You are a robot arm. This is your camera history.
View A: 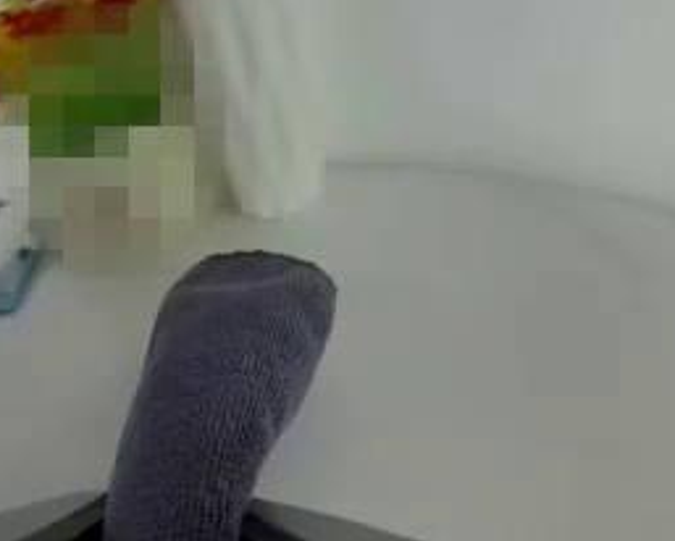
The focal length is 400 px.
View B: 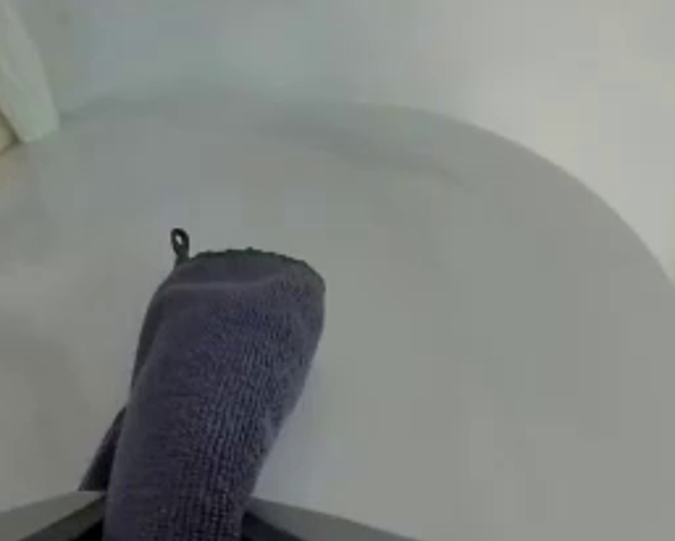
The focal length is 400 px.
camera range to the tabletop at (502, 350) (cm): 16.4
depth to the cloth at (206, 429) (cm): 8.2
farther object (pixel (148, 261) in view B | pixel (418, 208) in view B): pixel (418, 208) in view B
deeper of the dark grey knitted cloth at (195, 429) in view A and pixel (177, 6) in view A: pixel (177, 6) in view A
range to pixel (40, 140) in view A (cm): 18.2
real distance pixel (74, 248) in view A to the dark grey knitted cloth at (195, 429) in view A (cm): 20.4
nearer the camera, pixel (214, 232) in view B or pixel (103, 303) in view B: pixel (103, 303) in view B
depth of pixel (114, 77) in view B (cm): 40.9
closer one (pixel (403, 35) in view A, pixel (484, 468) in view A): pixel (484, 468) in view A
